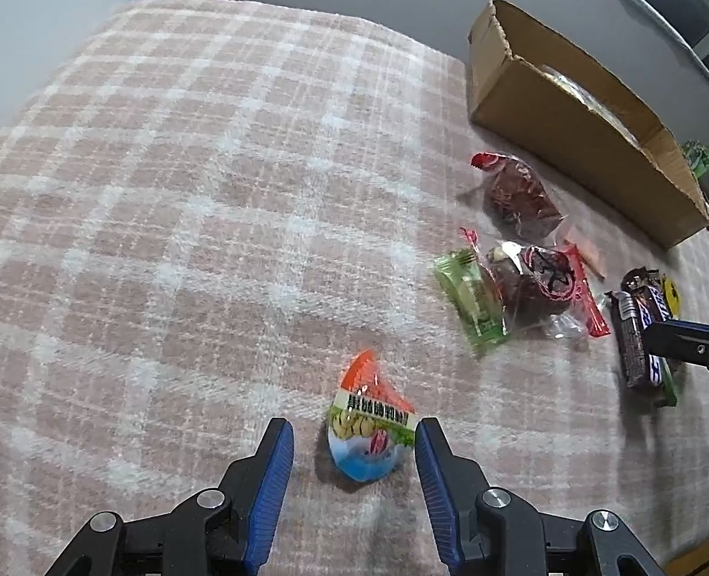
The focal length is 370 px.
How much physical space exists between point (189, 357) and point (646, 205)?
347mm

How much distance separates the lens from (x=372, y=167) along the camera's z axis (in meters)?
0.194

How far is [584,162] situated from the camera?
0.235 meters

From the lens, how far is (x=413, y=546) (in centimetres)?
11.9

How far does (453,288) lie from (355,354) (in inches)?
2.26

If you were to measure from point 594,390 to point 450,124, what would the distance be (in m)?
0.193

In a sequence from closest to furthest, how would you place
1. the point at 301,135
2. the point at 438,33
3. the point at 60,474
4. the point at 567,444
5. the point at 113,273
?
the point at 60,474, the point at 113,273, the point at 567,444, the point at 301,135, the point at 438,33

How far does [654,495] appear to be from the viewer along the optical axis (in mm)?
160

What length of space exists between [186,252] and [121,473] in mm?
93

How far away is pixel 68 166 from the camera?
0.147m

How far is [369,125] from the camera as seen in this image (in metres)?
0.209

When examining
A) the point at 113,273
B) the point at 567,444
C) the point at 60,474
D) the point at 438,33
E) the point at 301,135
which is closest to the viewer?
the point at 60,474

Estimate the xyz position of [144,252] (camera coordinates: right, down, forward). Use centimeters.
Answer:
(-8.9, -1.7, 14.1)

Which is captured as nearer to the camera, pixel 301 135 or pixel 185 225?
pixel 185 225

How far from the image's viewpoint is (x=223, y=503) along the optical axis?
0.228 feet

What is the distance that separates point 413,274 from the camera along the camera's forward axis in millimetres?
171

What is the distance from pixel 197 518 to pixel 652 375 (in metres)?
0.243

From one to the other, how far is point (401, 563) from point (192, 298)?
13.4cm

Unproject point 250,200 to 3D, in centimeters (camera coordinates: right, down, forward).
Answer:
(-4.8, -4.1, 16.5)

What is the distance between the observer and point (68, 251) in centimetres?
13.1

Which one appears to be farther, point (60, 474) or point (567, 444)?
point (567, 444)

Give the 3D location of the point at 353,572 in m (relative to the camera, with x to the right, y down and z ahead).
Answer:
(-0.001, 0.105, 0.109)

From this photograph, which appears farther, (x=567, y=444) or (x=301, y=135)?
(x=301, y=135)
